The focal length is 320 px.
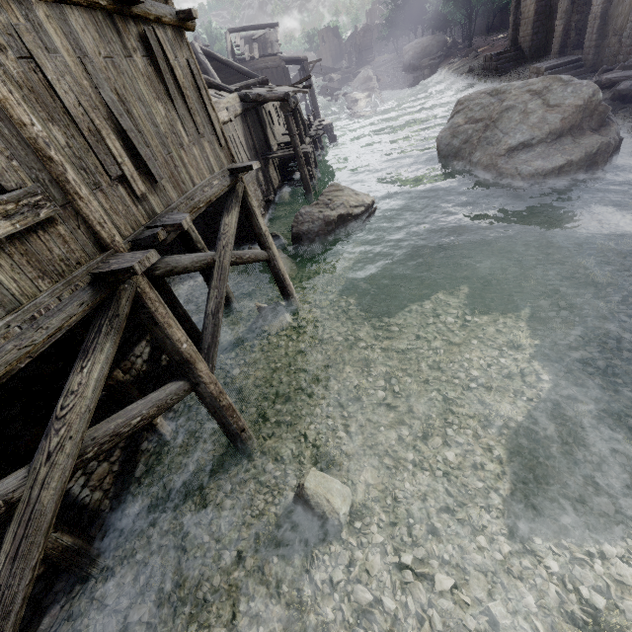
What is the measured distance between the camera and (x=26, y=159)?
10.8ft

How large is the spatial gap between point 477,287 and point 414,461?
5.71 metres

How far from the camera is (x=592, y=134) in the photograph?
11508 millimetres

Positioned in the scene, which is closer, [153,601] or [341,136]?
[153,601]

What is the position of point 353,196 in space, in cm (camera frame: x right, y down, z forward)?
(156, -506, 1332)

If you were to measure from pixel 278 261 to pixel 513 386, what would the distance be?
6601mm

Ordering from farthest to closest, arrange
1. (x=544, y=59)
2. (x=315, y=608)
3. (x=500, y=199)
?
(x=544, y=59) → (x=500, y=199) → (x=315, y=608)

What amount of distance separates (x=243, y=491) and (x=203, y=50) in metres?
26.5

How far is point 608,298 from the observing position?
25.3ft

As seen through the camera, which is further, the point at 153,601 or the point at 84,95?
the point at 153,601

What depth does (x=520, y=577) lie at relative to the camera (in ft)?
14.2

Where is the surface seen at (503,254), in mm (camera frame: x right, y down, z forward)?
(6051, -1996, 10219)

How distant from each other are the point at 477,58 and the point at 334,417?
1923 inches

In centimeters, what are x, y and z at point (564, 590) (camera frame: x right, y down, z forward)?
(325, 359, 414)

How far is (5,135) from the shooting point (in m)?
3.14

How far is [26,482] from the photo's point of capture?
3.03 meters

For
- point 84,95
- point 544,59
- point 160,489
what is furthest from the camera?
point 544,59

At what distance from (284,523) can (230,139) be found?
13869 millimetres

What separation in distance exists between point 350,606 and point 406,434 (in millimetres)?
2845

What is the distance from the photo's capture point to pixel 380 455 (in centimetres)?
609

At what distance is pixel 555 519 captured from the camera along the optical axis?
15.5 ft

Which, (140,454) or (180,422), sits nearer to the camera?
(140,454)

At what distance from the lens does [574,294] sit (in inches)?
319
